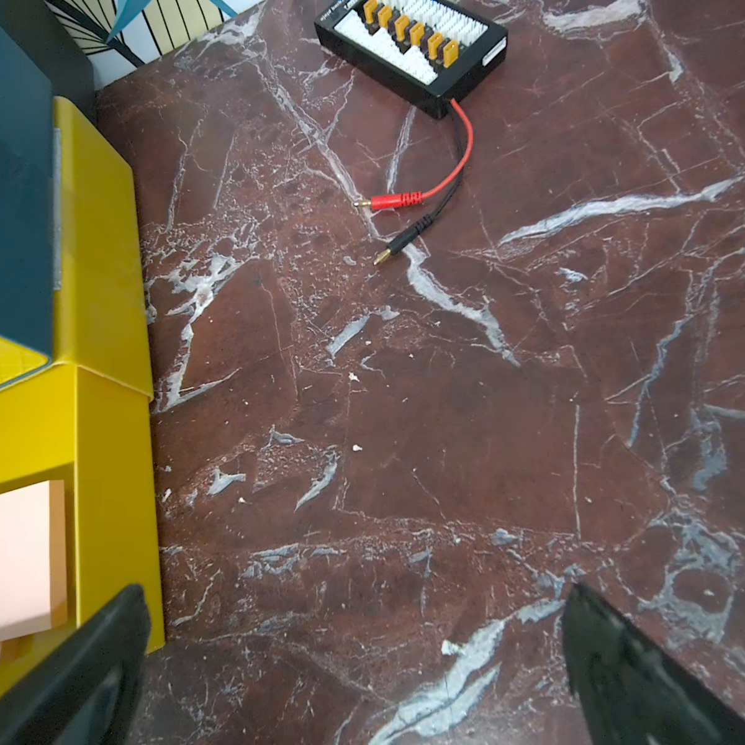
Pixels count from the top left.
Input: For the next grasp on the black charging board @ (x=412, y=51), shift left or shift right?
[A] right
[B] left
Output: [A] right
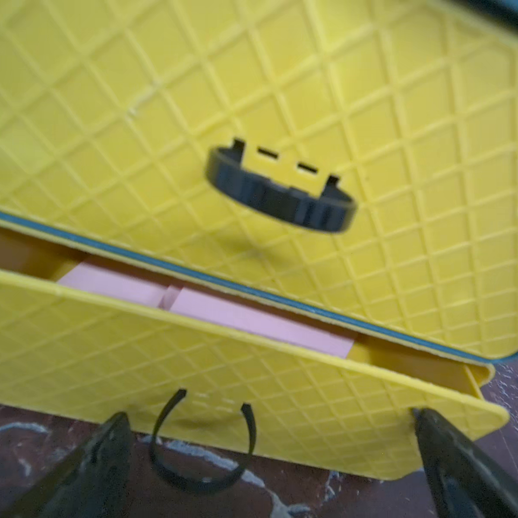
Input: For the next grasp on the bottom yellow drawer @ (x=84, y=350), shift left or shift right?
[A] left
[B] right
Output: [A] left
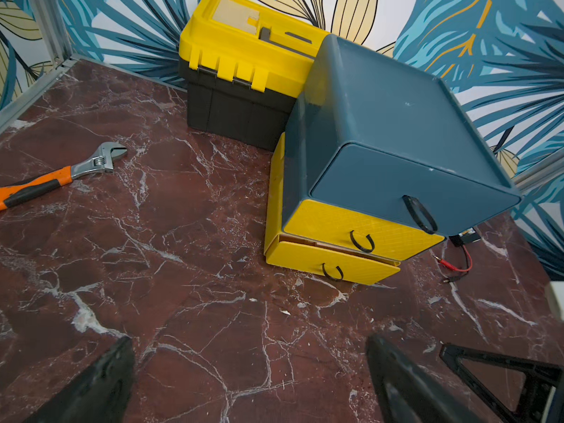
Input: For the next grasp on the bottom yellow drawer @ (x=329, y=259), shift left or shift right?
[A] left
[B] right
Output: [B] right
